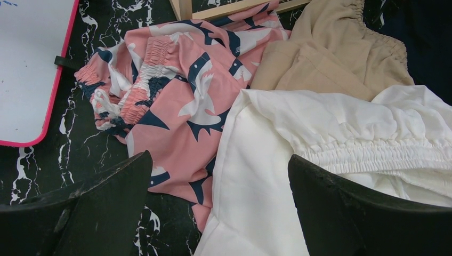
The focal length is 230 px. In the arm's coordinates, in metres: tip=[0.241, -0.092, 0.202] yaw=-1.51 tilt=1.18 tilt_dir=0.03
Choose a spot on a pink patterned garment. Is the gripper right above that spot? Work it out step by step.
Pink patterned garment: at (162, 82)
Spot straight below the gripper: (209, 181)
Gap right in the picture ≈ -0.067 m
Gap up in the picture ≈ 0.123 m
Picture right, in the arm's axes = (cos(yaw), sin(yaw)) = (cos(-1.51), sin(-1.51)) = (0.061, -0.998)
Picture up, in the arm's axes = (-sin(yaw), cos(yaw)) = (0.998, 0.061)
Move = gap right * picture right + gap up * picture up = -0.067 * (0.061, -0.998) + 0.123 * (0.998, 0.061) = (0.119, 0.074) m
New position = tip + move = (0.241, -0.092) + (0.119, 0.074) = (0.360, -0.018) m
Length of the move = sqrt(0.119^2 + 0.074^2) = 0.140 m
Lined up (within 0.02 m)? 0.140 >= 0.02, so no
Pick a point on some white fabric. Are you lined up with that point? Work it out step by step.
White fabric: at (379, 141)
Spot straight below the gripper: (209, 181)
Gap right in the picture ≈ 0.198 m
Gap up in the picture ≈ 0.042 m
Picture right, in the arm's axes = (cos(yaw), sin(yaw)) = (cos(-1.51), sin(-1.51)) = (0.061, -0.998)
Picture up, in the arm's axes = (-sin(yaw), cos(yaw)) = (0.998, 0.061)
Move = gap right * picture right + gap up * picture up = 0.198 * (0.061, -0.998) + 0.042 * (0.998, 0.061) = (0.054, -0.195) m
New position = tip + move = (0.241, -0.092) + (0.054, -0.195) = (0.295, -0.287) m
Length of the move = sqrt(0.054^2 + (-0.195)^2) = 0.202 m
Lined up (within 0.02 m)? 0.202 >= 0.02, so no
